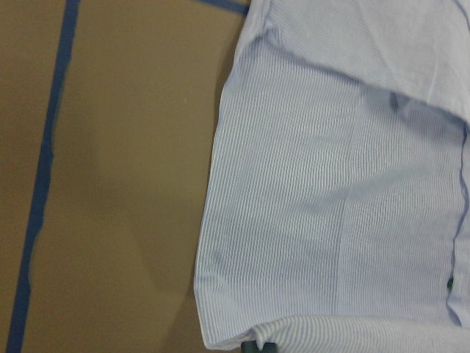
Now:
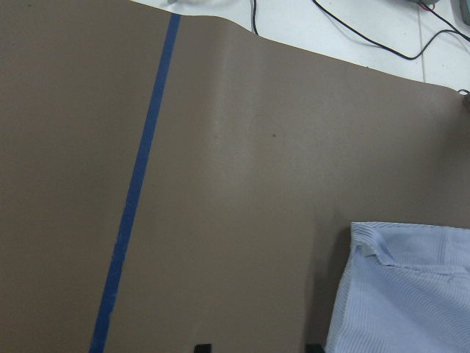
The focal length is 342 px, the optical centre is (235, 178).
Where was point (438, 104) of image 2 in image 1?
out of view
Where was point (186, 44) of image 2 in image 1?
out of view
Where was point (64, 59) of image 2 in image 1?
out of view
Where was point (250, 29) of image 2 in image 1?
out of view
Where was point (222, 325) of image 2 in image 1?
out of view
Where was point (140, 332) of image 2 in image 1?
out of view
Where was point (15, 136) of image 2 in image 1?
out of view
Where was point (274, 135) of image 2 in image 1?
out of view
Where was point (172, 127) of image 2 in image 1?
out of view
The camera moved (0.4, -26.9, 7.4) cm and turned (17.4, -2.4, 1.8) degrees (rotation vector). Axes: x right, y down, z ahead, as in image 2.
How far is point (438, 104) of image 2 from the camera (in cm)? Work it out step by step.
In image 1: out of view, so can't triangulate
Depth ≈ 41.3 cm
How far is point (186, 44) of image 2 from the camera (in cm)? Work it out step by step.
In image 1: out of view, so can't triangulate
Depth ≈ 34.9 cm
